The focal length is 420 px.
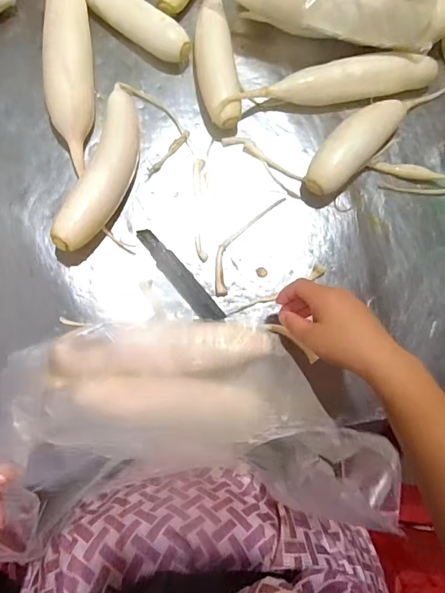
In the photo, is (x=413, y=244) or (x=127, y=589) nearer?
(x=127, y=589)

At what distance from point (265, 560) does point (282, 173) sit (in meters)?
0.457

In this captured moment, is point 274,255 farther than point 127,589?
Yes

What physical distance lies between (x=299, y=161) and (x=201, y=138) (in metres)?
0.145

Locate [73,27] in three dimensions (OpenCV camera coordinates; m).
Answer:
(-0.199, -0.359, 0.522)

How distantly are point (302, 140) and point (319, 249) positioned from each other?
16.4 centimetres

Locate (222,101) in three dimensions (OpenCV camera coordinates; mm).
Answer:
(1, -262, 537)

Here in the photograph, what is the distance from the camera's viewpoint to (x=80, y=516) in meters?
0.353

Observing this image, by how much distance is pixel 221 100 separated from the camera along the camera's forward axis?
1.762 feet

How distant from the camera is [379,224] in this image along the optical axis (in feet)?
1.960

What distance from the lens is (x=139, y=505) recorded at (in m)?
0.352

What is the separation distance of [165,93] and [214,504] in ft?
1.716

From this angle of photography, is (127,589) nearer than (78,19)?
Yes

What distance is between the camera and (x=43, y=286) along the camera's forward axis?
54.5 centimetres

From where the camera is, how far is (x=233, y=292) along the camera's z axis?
575 millimetres

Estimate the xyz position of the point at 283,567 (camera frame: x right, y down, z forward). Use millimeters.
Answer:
(45, 199, 330)

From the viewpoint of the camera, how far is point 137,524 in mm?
330

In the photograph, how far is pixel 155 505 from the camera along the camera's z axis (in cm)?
35.0

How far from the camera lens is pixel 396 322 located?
1.923ft

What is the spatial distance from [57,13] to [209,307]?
17.39 inches

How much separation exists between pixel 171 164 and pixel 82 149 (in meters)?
0.122
